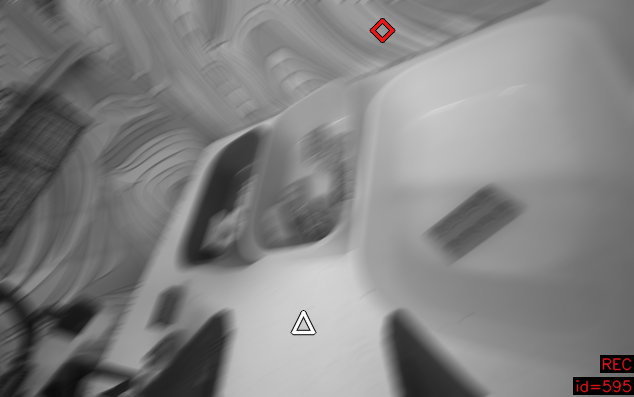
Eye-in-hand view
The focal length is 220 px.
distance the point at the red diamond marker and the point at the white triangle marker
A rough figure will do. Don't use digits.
forty-three centimetres

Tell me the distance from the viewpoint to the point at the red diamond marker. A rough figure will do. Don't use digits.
thirty-six centimetres

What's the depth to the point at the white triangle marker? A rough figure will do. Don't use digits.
twenty-six centimetres

